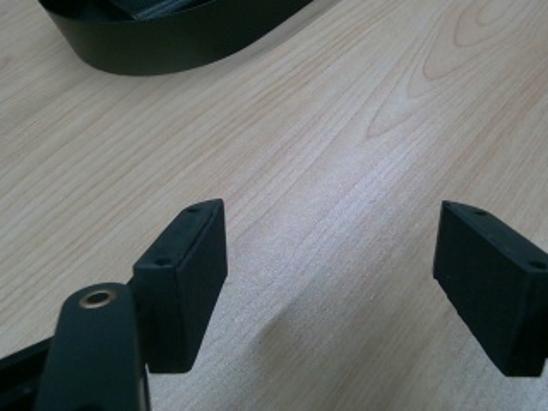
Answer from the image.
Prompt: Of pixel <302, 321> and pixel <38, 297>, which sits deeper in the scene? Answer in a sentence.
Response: That would be pixel <38, 297>.

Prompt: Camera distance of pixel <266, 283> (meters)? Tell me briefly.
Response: 0.129 m or so.

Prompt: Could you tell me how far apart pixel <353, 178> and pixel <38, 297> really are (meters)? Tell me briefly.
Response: Roughly 0.127 m in a straight line.

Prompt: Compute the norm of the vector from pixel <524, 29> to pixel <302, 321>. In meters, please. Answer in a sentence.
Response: I'd say 0.181 m.

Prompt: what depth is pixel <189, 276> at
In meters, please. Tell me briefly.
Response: 0.074 m or so.

